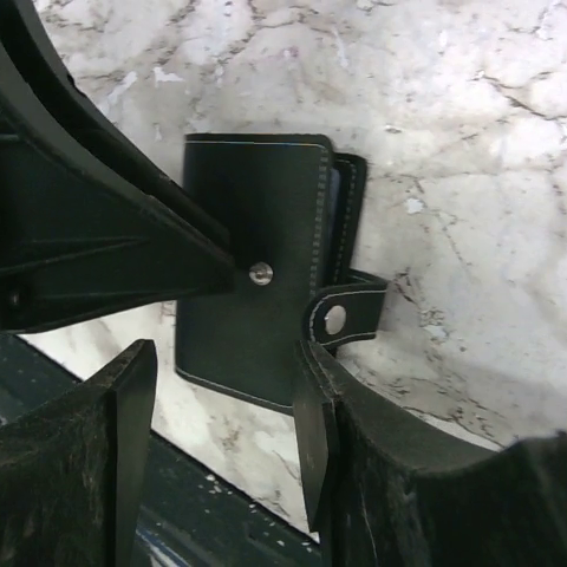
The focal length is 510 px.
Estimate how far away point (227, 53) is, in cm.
21.4
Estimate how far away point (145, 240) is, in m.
0.164
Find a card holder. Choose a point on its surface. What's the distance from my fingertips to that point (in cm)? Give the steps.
Where the fingertips would meet: pixel (224, 350), depth ≈ 14.9 cm
Card holder: pixel (274, 183), depth ≈ 18.8 cm
Ahead = object depth - fingertip depth = 18.8 - 14.9 = 3.9 cm
Right of the fingertips ≈ 1.6 cm
Down from the fingertips ≈ -5.6 cm
Total distance = sqrt(ahead^2 + right^2 + down^2) = sqrt(3.9^2 + 1.6^2 + (-5.6)^2) = 7.0 cm
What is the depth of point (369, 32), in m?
0.180
